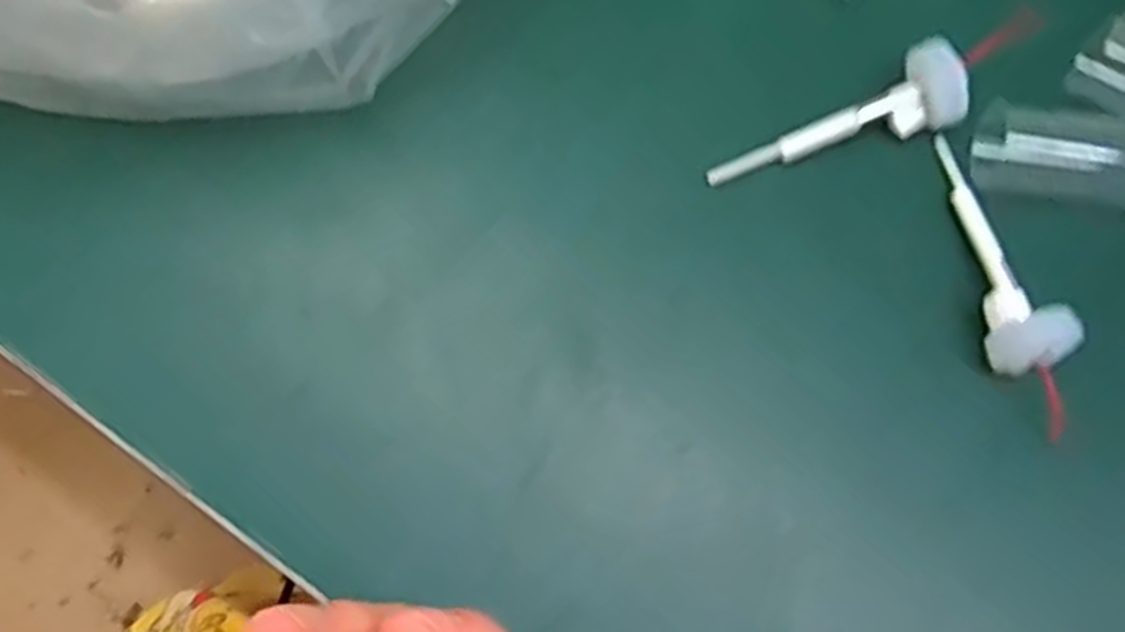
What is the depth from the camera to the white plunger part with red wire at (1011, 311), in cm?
24.7
